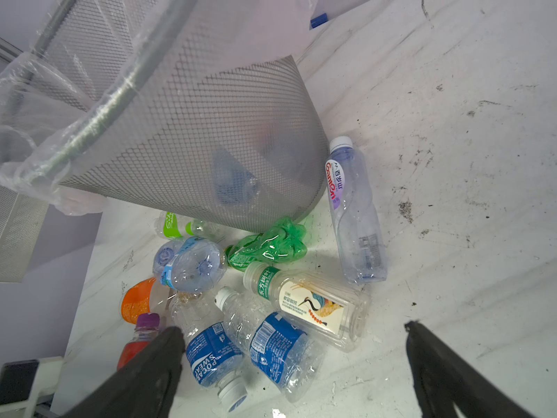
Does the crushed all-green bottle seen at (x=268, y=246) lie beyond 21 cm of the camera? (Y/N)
Y

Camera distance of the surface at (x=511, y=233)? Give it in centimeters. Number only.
23.5

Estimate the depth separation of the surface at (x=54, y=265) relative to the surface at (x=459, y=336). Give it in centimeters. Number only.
38.8

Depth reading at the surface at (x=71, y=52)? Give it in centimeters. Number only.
27.0

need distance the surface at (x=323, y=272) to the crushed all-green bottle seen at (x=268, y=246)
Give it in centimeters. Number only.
8.8

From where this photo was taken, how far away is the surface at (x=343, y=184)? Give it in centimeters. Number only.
28.9

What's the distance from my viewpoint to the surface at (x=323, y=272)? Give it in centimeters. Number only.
32.6

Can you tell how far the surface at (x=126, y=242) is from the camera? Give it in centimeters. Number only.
58.7

